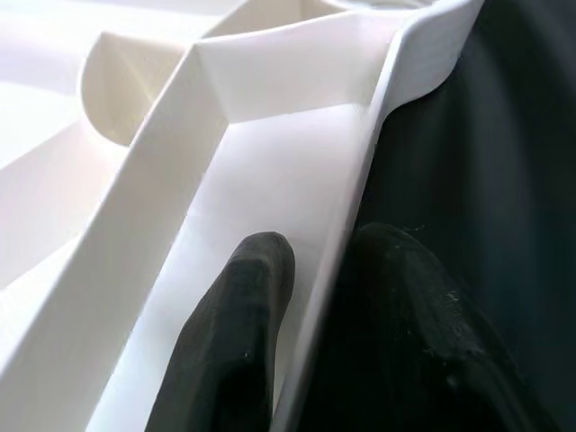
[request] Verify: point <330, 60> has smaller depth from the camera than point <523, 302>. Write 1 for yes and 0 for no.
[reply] 0
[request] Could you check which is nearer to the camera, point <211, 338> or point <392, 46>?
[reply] Should be point <211, 338>.
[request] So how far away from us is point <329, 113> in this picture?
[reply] About 141 mm.
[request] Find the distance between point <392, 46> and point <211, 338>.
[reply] It's about 94 mm.
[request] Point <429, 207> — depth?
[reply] About 126 mm.
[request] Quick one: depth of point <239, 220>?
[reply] About 125 mm from the camera.
